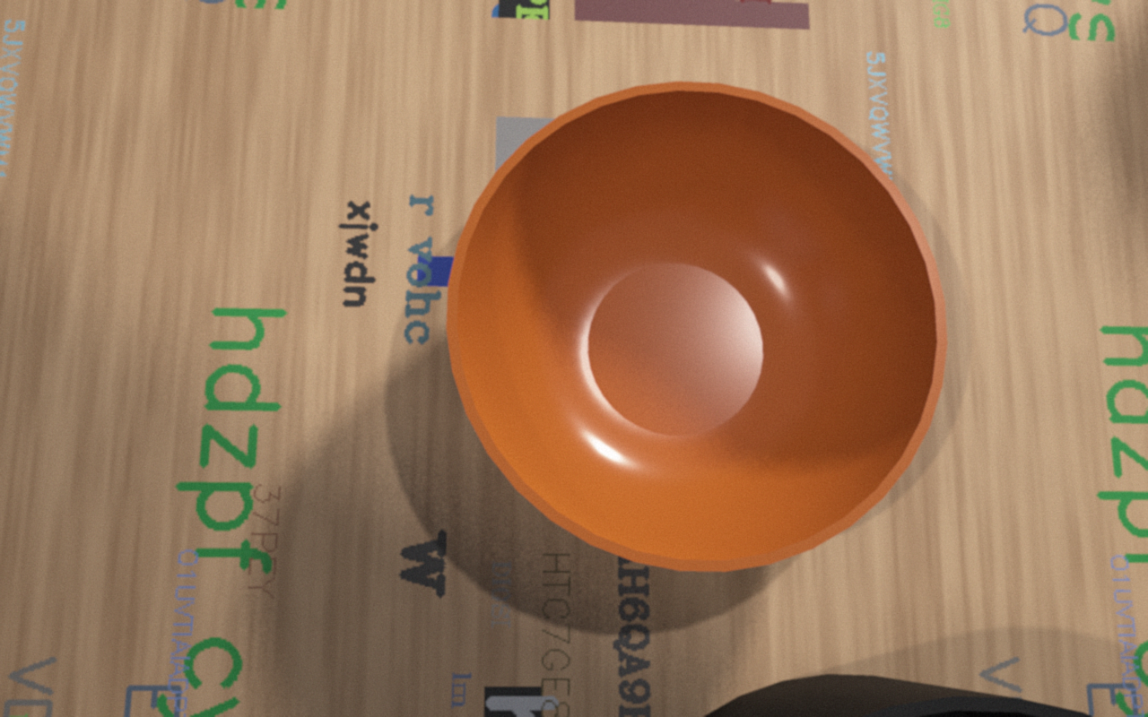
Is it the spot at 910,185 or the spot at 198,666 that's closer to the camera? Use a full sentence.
Of the spot at 910,185 and the spot at 198,666, the shallower in depth is the spot at 198,666.
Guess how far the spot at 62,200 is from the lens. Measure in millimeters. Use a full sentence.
From the viewpoint of this photo, the spot at 62,200 is 344 mm away.
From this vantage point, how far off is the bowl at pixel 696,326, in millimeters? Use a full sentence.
The distance between the lens and the bowl at pixel 696,326 is 346 mm.
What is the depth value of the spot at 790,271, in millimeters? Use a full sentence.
The spot at 790,271 has a depth from the camera of 346 mm.
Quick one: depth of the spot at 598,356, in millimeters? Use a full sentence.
Relative to the camera, the spot at 598,356 sits at a depth of 341 mm.
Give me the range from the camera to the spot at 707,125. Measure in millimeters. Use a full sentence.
The spot at 707,125 has a depth from the camera of 328 mm.
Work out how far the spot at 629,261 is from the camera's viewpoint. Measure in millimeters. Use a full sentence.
Relative to the camera, the spot at 629,261 sits at a depth of 348 mm.
